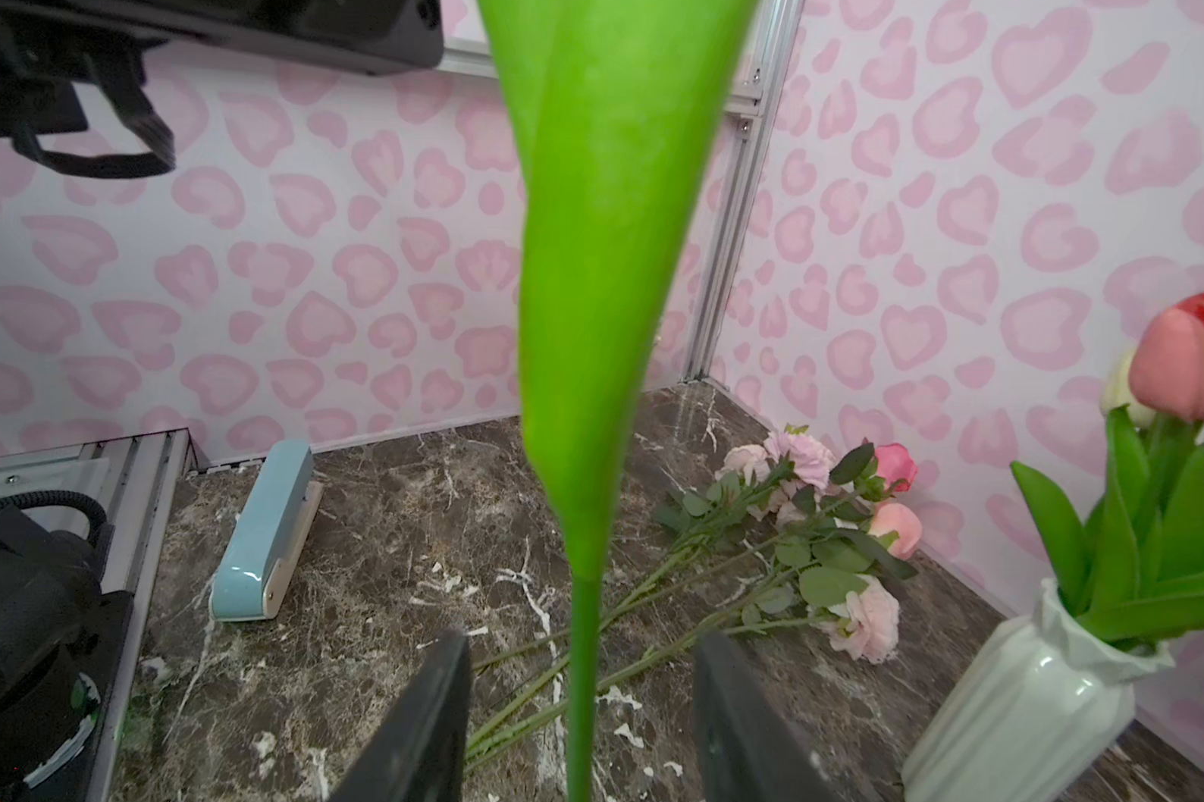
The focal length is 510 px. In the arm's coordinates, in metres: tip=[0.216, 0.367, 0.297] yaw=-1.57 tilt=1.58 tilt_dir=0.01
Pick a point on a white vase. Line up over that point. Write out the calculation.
White vase: pixel (1036, 710)
Spot straight below the gripper: (571, 725)
Error right in the image ≈ 0.257 m
Error up in the image ≈ 0.106 m
Image right, in the arm's axes = (cos(yaw), sin(yaw)) = (cos(-1.57), sin(-1.57)) = (0.001, -1.000)
Image up, in the arm's axes = (-sin(yaw), cos(yaw)) = (1.000, 0.001)
Move = error right · image right + error up · image up = 0.257 · (0.001, -1.000) + 0.106 · (1.000, 0.001) = (0.106, -0.257) m
New position = tip + move = (0.216, 0.367) + (0.106, -0.257) = (0.322, 0.110) m
Length of the move = √(0.106² + (-0.257)²) = 0.278 m
Lined up before the move (within 0.02 m)? 0.278 ≥ 0.02, so no
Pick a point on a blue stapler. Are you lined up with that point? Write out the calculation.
Blue stapler: pixel (258, 565)
Spot straight below the gripper: (571, 725)
Error right in the image ≈ -0.224 m
Error up in the image ≈ 0.218 m
Image right, in the arm's axes = (cos(yaw), sin(yaw)) = (cos(-1.57), sin(-1.57)) = (0.001, -1.000)
Image up, in the arm's axes = (-sin(yaw), cos(yaw)) = (1.000, 0.001)
Move = error right · image right + error up · image up = -0.224 · (0.001, -1.000) + 0.218 · (1.000, 0.001) = (0.218, 0.224) m
New position = tip + move = (0.216, 0.367) + (0.218, 0.224) = (0.434, 0.591) m
Length of the move = √(0.218² + 0.224²) = 0.313 m
Lined up (within 0.02 m)? 0.313 ≥ 0.02, so no
